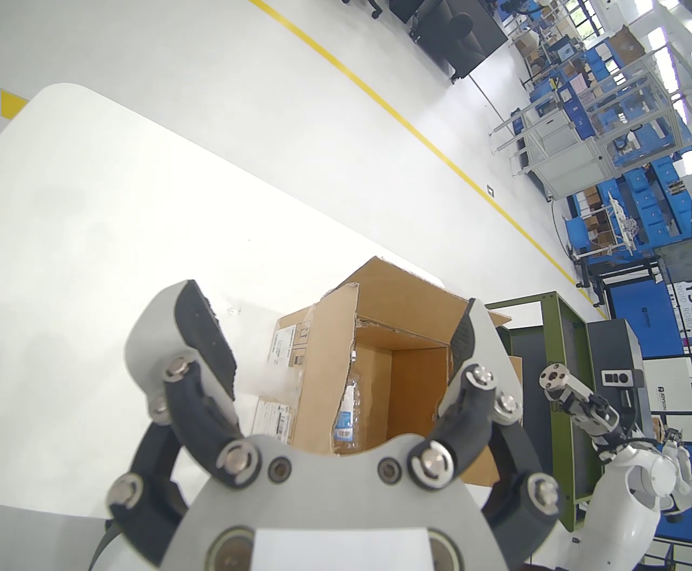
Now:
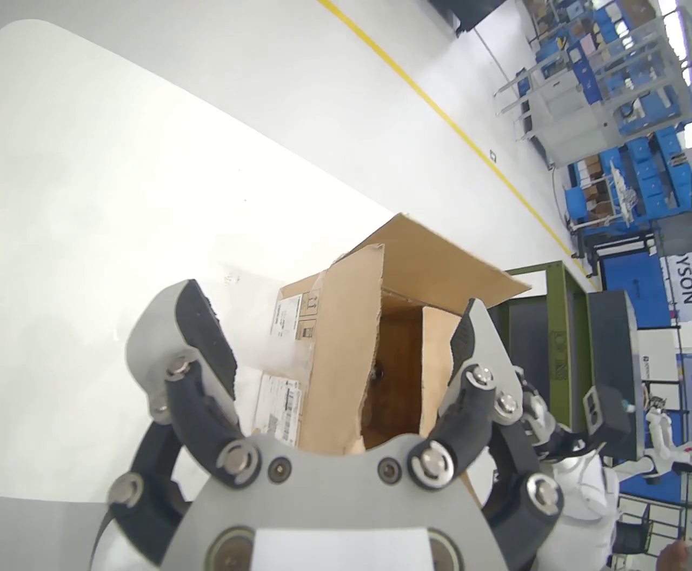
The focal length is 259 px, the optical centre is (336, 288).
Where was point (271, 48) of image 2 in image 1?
[279, 100]
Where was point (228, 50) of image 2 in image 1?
[241, 102]
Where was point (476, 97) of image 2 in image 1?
[471, 137]
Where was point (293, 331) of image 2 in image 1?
[287, 359]
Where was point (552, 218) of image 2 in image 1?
[554, 248]
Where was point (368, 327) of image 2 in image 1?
[344, 355]
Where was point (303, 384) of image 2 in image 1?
[293, 408]
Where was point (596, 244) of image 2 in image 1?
[600, 272]
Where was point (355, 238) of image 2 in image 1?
[350, 273]
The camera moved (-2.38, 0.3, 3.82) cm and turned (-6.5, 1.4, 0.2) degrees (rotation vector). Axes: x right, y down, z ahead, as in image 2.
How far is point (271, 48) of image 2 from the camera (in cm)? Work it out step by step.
In image 1: (279, 100)
Lens distortion: too large to triangulate
Estimated depth ≈ 122.3 cm
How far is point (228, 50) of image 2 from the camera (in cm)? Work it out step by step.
In image 1: (241, 102)
Lens distortion: too large to triangulate
Estimated depth ≈ 109.1 cm
